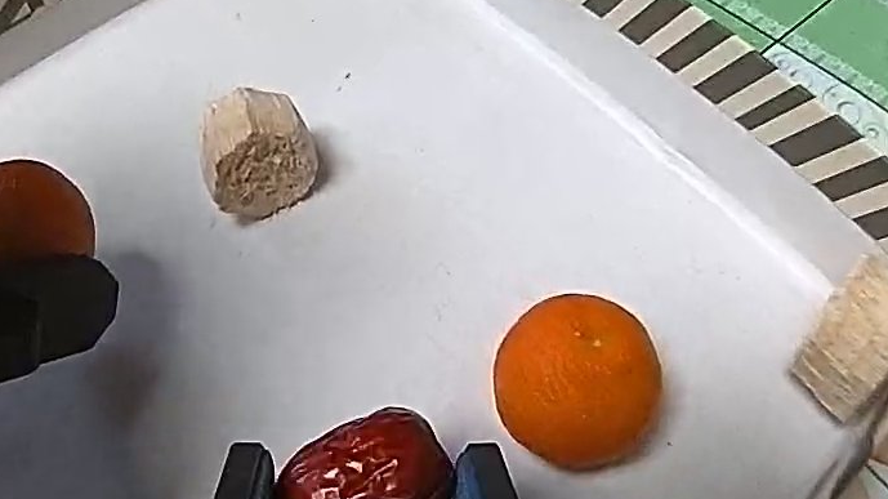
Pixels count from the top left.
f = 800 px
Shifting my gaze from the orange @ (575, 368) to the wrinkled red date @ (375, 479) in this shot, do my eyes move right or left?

left

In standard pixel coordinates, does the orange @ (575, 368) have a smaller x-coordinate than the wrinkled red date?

no

